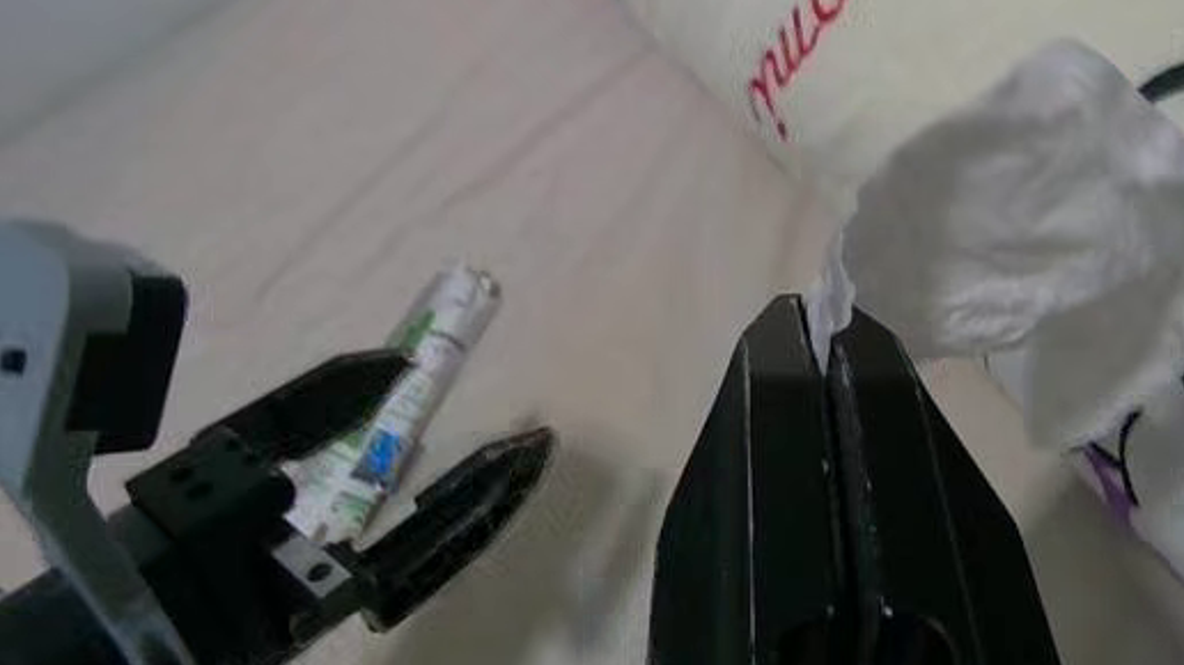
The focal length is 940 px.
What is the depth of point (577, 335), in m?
0.41
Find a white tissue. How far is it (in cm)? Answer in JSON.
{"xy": [1038, 232], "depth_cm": 11.7}
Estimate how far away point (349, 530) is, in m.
0.40
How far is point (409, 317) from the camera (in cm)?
47.5
